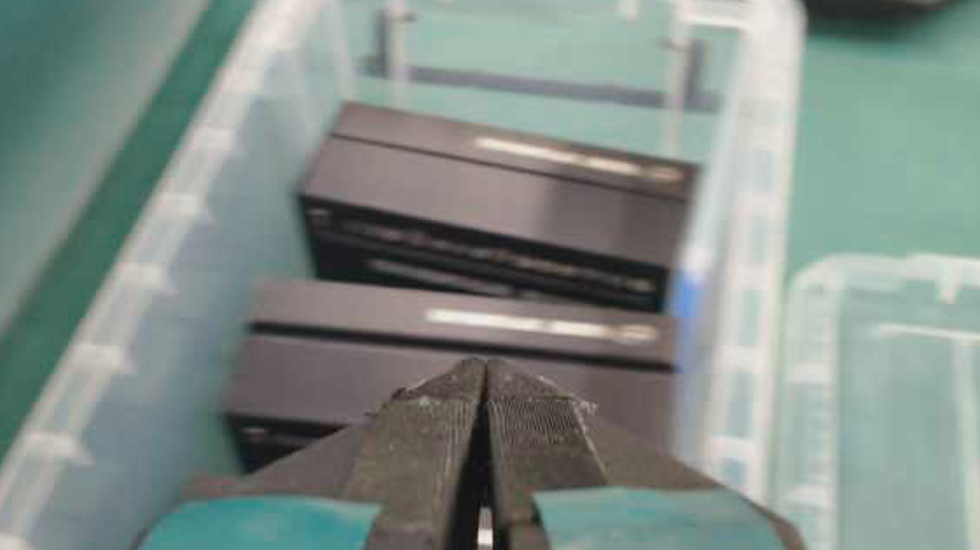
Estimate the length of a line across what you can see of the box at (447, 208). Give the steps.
Actual size ≈ 13.2 cm
Edge pixels: (302, 183), (677, 249)
Size in the image = √((677 - 302)² + (249 - 183)²) = 381 px
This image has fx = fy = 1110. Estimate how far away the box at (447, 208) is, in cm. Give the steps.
Distance = focal length × actual size / size in the image = 1110 × 13.2 / 381 = 38.5 cm
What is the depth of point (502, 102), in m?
0.440
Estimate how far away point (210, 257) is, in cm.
34.6
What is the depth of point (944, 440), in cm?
46.3
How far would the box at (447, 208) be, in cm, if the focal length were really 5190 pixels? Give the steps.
Distance = focal length × actual size / size in the image = 5190 × 13.2 / 381 = 179.8 cm
